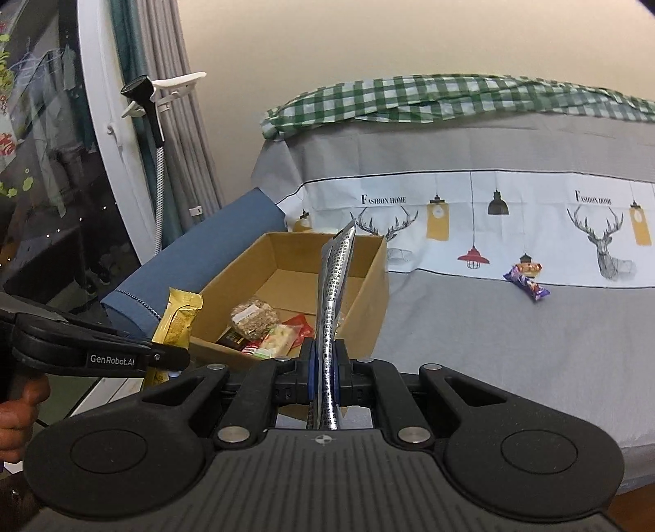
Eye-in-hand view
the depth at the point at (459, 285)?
Approx. 61.6 cm

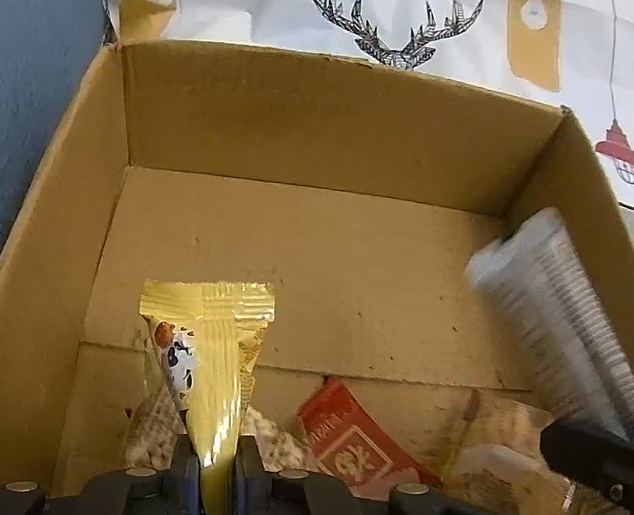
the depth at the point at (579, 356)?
Approx. 16.3 cm

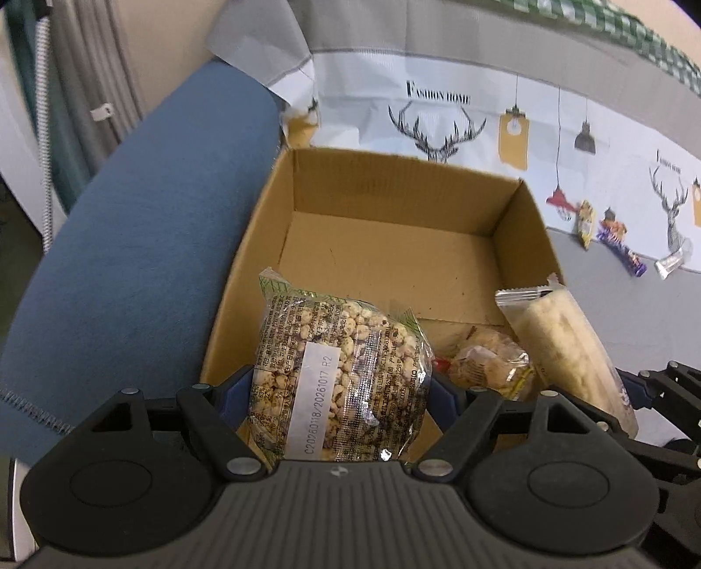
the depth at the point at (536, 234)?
Approx. 29.4 cm

